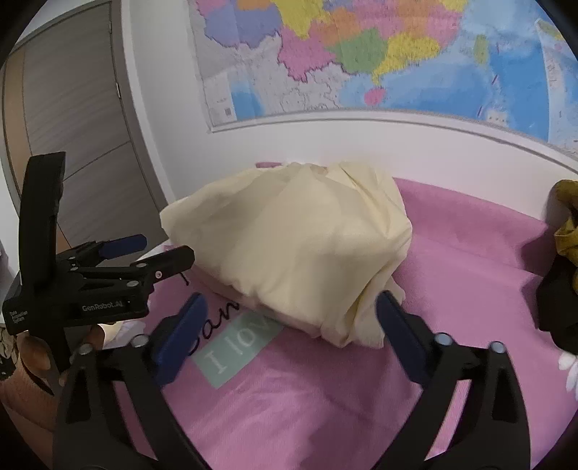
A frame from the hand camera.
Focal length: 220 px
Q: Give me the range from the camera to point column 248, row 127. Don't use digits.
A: fifty-one centimetres
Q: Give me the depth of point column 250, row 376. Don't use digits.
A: sixteen centimetres
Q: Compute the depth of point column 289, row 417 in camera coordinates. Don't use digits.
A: twelve centimetres
